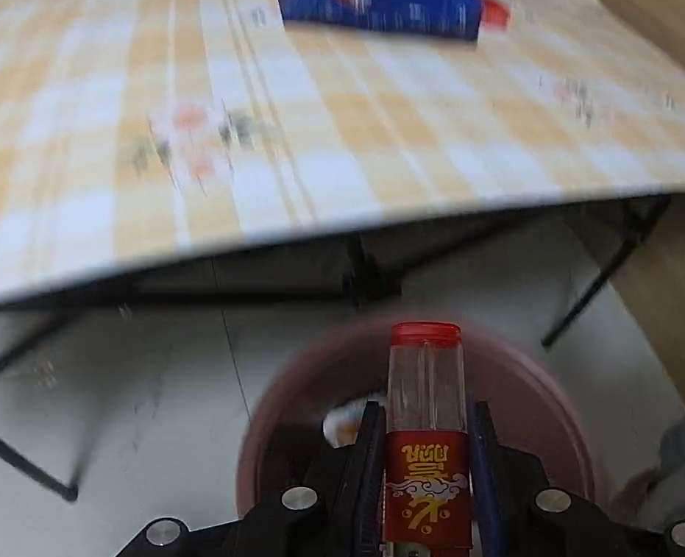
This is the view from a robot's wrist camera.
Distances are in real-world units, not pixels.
- Measure the straight-line distance from the spot at (276, 38) to the spot at (324, 67). No need to be exact. Spell it out.
- Five centimetres.
- Camera distance of the spot at (450, 110)? No need to be exact. Spell it out.
- Twenty-four centimetres.
- please estimate depth for the spot at (276, 38)
No need to be exact. Spell it out.
- Twenty-seven centimetres.
